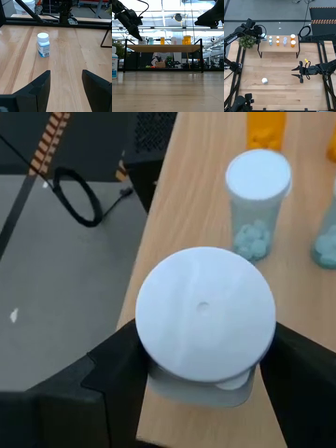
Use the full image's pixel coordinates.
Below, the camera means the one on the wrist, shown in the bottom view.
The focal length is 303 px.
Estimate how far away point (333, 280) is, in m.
0.159
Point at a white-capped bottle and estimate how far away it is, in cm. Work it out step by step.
Location: (204, 322)
Edges: (136, 326), (275, 326)
Size in pixels = 275 - 136 = 139 px
Real size ~ 3.7 cm
Distance = focal length * real size / size in pixels = 303 * 3.7 / 139 = 8.1 cm
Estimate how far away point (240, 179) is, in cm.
12.2
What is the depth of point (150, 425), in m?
0.151
